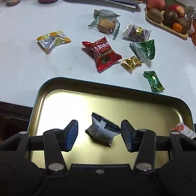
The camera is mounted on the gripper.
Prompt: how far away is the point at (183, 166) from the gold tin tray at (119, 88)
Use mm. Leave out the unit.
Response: 216

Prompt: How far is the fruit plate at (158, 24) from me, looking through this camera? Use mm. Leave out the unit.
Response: 446

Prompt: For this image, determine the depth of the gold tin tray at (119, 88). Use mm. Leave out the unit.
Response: 265

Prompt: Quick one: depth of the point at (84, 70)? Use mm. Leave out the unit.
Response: 312

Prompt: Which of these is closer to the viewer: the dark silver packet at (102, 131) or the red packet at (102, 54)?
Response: dark silver packet

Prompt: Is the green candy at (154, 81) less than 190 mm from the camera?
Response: no

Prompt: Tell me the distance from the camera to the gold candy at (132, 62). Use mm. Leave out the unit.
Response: 327

